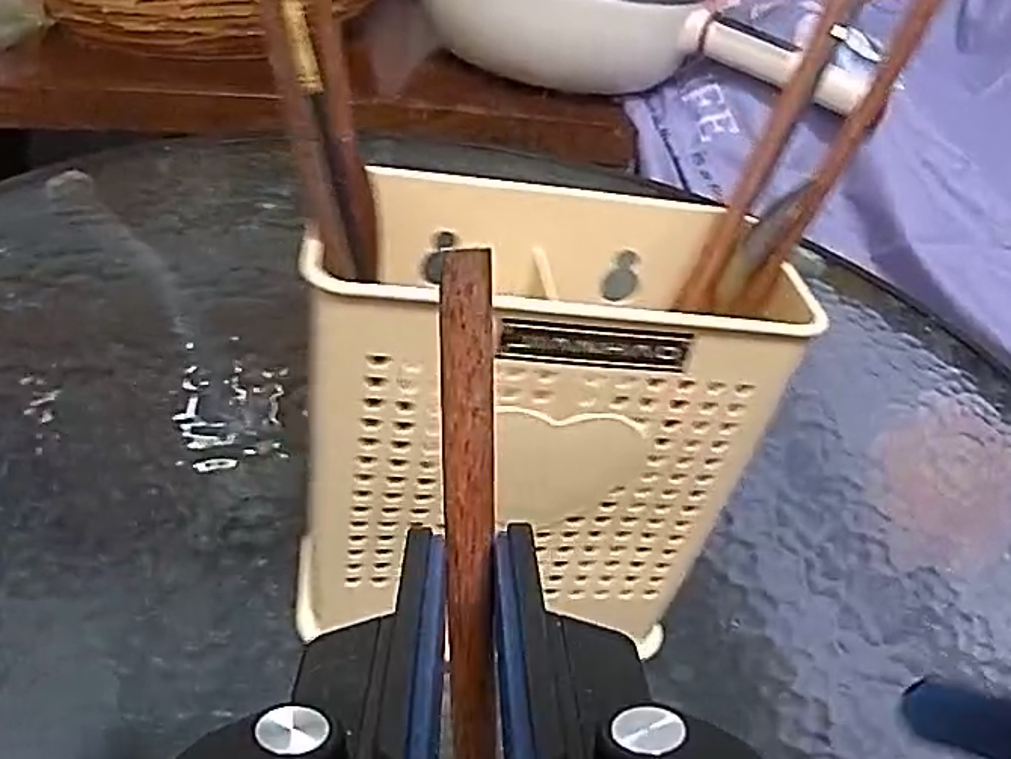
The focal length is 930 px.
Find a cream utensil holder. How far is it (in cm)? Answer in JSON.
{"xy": [599, 417], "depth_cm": 25.4}
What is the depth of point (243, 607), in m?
0.322
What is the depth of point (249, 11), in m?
0.737
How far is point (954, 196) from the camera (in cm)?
76.6
